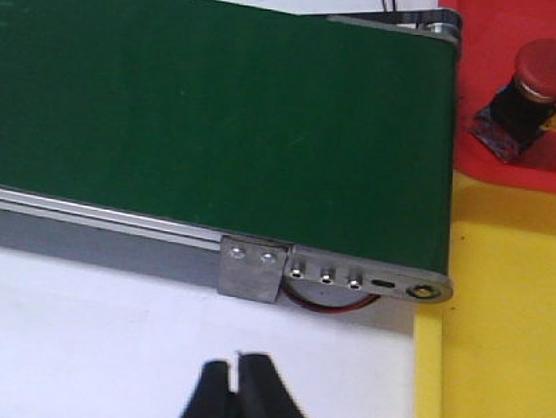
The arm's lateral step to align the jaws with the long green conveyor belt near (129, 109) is 58 millimetres to the left.
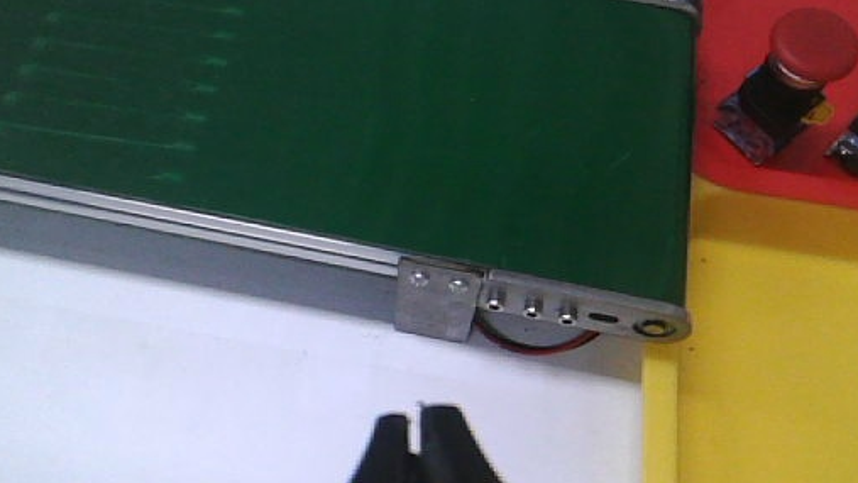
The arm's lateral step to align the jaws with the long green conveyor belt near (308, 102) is 48 millimetres to the left.
